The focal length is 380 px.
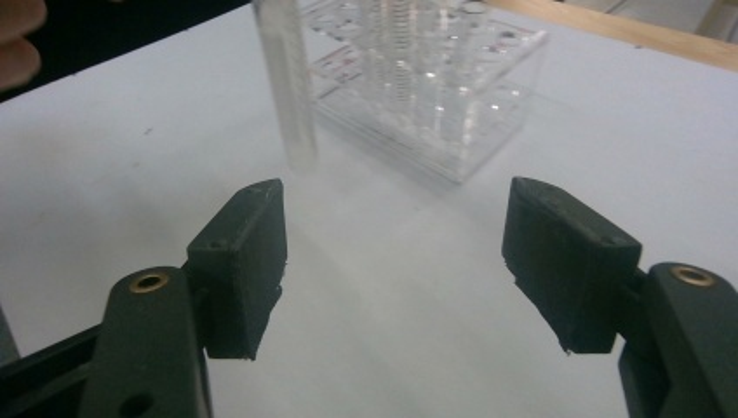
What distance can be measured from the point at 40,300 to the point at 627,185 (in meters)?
0.363

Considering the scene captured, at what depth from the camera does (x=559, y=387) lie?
169 millimetres

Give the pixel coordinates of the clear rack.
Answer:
(436, 79)

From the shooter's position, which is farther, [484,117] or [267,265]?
[484,117]

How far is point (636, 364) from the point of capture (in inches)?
2.62

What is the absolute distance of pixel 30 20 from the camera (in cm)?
14.1

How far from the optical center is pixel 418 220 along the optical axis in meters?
0.236

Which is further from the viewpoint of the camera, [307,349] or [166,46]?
[166,46]

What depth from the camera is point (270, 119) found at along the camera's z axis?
12.34 inches

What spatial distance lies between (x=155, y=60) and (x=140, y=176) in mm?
183

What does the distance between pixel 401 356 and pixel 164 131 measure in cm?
26.2

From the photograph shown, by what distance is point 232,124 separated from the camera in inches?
12.27

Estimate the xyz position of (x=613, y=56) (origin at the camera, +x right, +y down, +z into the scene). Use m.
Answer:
(0.221, -0.137, 0.338)

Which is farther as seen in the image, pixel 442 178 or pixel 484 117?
pixel 442 178

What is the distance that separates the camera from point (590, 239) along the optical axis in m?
0.072

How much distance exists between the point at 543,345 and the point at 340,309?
0.336ft

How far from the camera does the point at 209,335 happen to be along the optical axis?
0.073m

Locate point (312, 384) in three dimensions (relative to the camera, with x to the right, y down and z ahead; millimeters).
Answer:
(-26, 83, 178)
